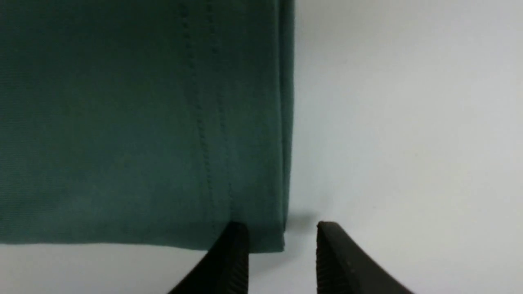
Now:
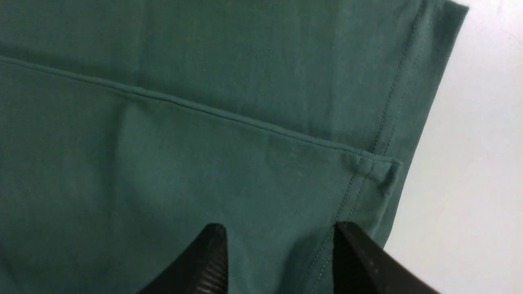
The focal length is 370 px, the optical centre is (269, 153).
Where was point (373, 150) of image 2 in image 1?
out of view
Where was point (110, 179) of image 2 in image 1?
out of view
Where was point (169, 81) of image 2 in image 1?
out of view
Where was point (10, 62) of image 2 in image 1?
out of view
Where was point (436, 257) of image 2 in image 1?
out of view
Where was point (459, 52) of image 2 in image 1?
out of view
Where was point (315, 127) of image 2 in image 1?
out of view
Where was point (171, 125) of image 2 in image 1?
out of view
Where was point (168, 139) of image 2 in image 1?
out of view
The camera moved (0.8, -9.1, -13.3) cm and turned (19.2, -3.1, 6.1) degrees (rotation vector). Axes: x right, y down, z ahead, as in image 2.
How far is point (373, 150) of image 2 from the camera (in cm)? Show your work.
Same point in image 1: out of view, so can't triangulate
Depth ≈ 20.9 cm
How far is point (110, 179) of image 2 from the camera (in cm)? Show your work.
Same point in image 1: out of view, so can't triangulate
Depth ≈ 21.1 cm
